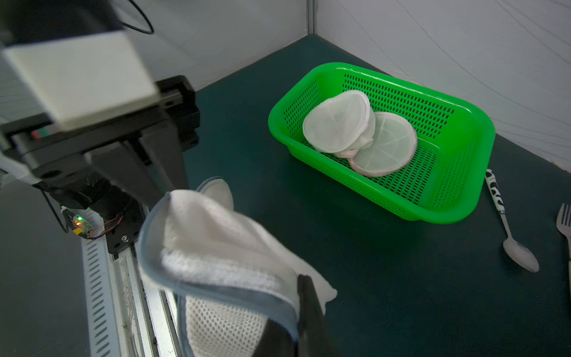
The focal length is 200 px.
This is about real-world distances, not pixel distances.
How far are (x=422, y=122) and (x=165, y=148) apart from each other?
49.2 centimetres

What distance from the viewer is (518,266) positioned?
1.074ft

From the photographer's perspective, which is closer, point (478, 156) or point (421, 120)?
point (478, 156)

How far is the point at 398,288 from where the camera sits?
0.325 m

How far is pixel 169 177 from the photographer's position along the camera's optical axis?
5.14 inches

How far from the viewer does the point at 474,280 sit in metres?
0.323

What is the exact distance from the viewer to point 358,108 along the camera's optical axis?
0.438 meters

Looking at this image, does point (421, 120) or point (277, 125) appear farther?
point (421, 120)

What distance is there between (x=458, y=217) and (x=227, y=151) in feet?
1.538

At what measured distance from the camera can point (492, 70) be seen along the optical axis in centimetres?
43.5

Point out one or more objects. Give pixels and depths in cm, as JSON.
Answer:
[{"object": "spoon", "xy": [519, 256], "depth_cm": 32.5}]

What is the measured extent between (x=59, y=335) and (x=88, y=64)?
47.8 centimetres

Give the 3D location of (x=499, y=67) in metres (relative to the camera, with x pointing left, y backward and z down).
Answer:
(-0.438, -0.424, -0.211)

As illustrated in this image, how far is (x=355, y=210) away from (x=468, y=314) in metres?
0.214

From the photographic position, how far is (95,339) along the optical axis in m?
0.318

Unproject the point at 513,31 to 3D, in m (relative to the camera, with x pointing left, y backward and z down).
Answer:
(-0.423, -0.381, -0.255)

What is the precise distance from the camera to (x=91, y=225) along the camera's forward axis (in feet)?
1.337

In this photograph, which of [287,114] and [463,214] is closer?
[463,214]
